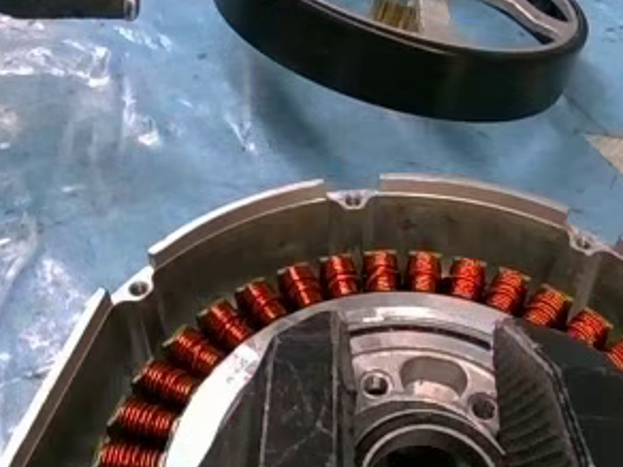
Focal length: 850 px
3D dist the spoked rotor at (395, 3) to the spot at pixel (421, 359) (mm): 93
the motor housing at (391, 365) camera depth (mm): 107
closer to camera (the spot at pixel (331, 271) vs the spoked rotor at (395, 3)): spot at pixel (331, 271)
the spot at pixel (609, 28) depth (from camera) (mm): 217
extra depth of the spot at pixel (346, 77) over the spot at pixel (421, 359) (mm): 53
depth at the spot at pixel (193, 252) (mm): 117
